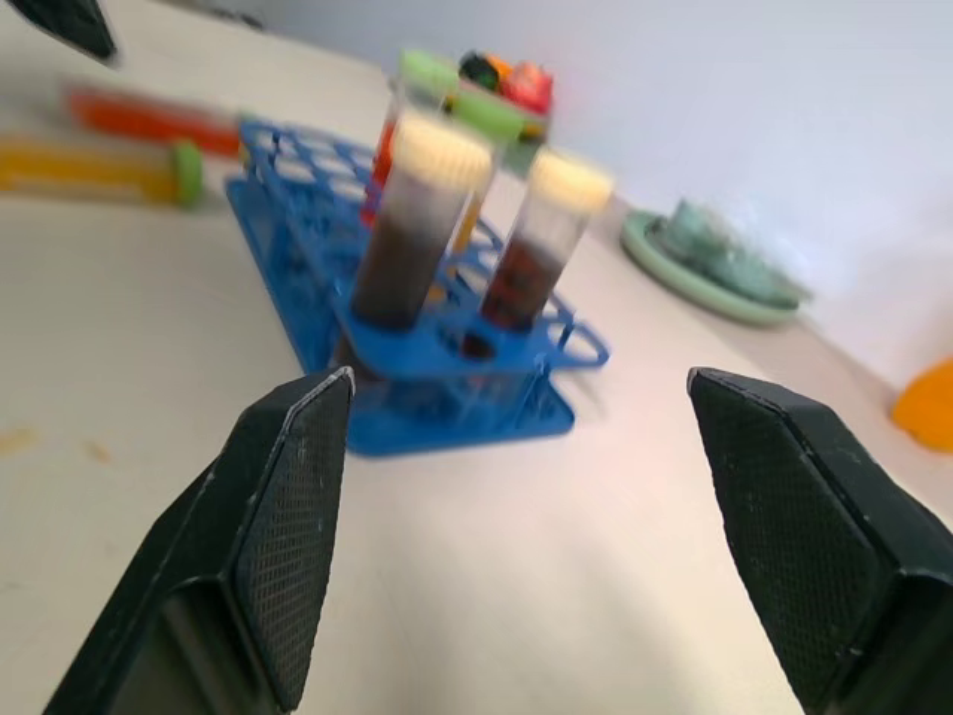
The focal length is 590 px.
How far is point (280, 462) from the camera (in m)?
0.068
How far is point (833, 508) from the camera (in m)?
0.064
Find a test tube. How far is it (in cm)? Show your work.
Location: (568, 192)
Endpoints: (497, 326), (579, 162)
Size in the image = √((579 − 497)² + (326 − 162)²) = 183 px
Physical size ≈ 7.8 cm
Distance = focal length × physical size ÷ size in the image = 590 × 7.8 ÷ 183 = 25.1 cm
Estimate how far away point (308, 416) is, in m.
0.079
